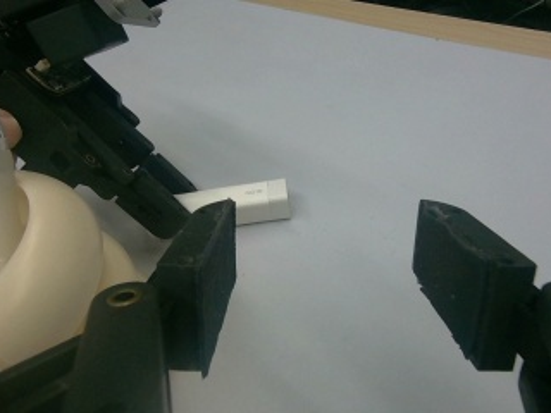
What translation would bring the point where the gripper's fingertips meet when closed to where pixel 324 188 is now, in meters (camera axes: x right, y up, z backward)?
(0.019, 0.018, -0.136)

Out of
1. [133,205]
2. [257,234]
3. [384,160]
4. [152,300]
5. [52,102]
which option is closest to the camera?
[152,300]

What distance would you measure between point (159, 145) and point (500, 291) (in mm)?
289

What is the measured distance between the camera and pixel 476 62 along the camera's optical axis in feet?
1.029

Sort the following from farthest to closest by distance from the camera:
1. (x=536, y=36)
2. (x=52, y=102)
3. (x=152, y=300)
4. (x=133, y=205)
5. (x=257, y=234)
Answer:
(x=536, y=36) → (x=257, y=234) → (x=133, y=205) → (x=52, y=102) → (x=152, y=300)

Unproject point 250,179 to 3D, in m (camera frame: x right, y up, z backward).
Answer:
(-0.017, 0.019, -0.266)

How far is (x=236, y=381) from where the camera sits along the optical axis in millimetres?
176

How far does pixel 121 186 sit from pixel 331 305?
126mm

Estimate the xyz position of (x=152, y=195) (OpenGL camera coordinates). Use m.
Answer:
(-0.067, 0.006, -0.209)

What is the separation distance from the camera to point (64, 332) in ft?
0.392

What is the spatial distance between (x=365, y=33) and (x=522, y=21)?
131.0 cm

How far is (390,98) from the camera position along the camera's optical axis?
11.86 inches

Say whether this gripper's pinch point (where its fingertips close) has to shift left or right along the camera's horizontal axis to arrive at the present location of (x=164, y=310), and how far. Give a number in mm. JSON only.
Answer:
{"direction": "left", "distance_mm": 34}

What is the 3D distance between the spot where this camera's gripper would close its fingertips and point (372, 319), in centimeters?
9.4

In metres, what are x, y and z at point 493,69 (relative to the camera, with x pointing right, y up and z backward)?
(0.182, 0.115, -0.303)

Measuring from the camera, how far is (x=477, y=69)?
1.007 feet

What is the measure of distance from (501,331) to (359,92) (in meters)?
0.274

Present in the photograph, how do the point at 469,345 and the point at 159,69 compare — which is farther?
the point at 159,69

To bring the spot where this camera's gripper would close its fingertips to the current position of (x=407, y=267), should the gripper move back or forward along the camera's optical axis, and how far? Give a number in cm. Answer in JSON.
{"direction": "forward", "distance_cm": 8.6}

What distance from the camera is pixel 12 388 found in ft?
0.189

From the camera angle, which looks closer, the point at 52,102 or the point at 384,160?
the point at 52,102

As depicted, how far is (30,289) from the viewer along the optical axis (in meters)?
0.113

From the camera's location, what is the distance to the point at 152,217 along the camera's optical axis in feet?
0.706

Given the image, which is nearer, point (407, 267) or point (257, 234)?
point (407, 267)

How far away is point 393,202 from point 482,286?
0.535ft

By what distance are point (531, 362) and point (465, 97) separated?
0.269m

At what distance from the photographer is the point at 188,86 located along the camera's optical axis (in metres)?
0.371
